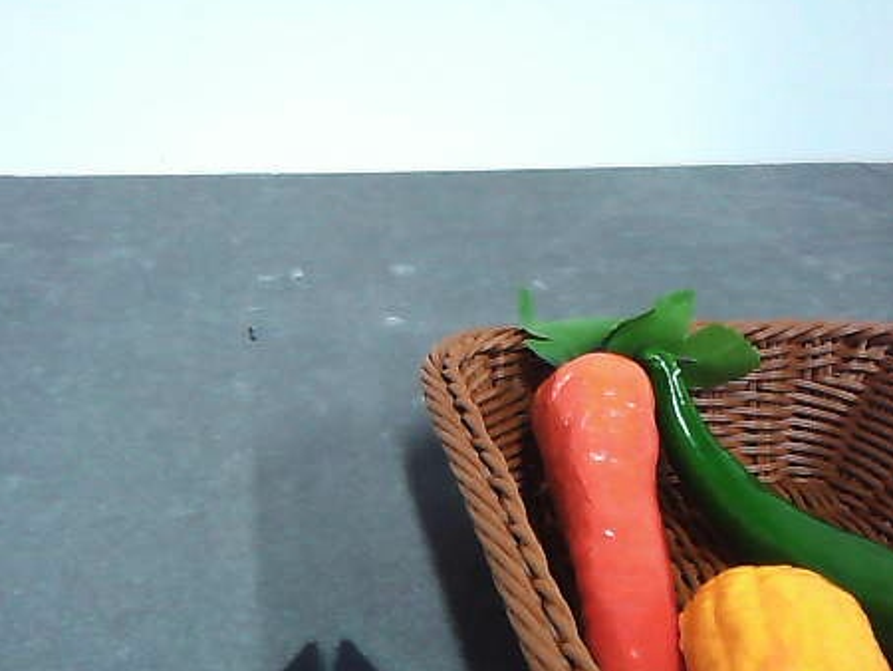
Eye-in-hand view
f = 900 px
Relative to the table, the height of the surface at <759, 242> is 0 mm.
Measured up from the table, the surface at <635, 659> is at 35 mm.
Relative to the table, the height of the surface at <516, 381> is 52 mm.
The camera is 213 mm above the table.
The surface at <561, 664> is 66 mm above the table.
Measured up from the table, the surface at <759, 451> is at 21 mm.
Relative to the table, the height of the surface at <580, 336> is 70 mm.
